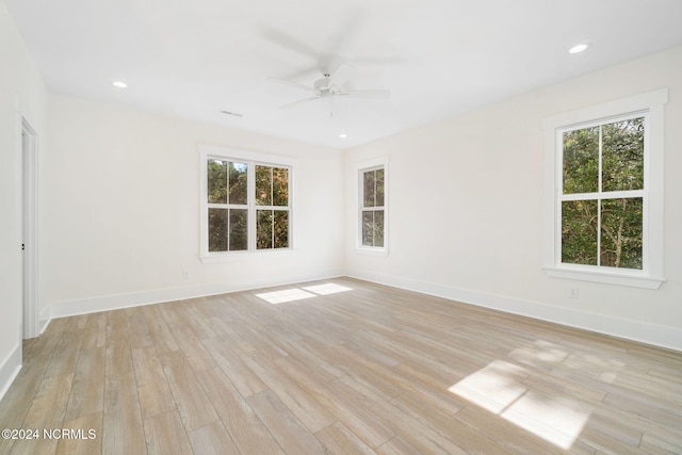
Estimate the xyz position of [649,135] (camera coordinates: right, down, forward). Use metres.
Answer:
(3.01, -0.89, 2.84)

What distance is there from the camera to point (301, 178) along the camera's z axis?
5766 millimetres

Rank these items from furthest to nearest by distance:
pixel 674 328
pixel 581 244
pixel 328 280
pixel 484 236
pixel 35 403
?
pixel 328 280 > pixel 484 236 > pixel 581 244 > pixel 674 328 > pixel 35 403

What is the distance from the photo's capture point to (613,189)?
3.09m

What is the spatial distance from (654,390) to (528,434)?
122cm

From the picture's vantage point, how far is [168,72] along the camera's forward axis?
312cm

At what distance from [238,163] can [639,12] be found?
5.00 m

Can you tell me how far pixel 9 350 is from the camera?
7.00 feet

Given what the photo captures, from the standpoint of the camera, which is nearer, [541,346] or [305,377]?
[305,377]

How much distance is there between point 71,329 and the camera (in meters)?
3.17

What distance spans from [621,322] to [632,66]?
2.57 m

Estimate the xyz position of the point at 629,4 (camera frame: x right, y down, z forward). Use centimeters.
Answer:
(215, -166, 217)

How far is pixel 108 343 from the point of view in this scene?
2.81 metres

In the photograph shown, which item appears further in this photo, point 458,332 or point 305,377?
point 458,332

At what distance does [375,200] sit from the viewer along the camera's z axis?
19.3ft

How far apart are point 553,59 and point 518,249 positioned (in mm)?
2138

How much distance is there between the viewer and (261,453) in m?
1.47

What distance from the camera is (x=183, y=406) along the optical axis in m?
1.84

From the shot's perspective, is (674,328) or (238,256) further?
(238,256)

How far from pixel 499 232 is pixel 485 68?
80.2 inches

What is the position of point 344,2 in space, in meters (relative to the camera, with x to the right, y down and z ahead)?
(0.03, -1.66, 2.15)

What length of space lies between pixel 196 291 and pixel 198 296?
0.30 feet

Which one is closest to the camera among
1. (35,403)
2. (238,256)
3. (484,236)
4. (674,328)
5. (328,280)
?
(35,403)
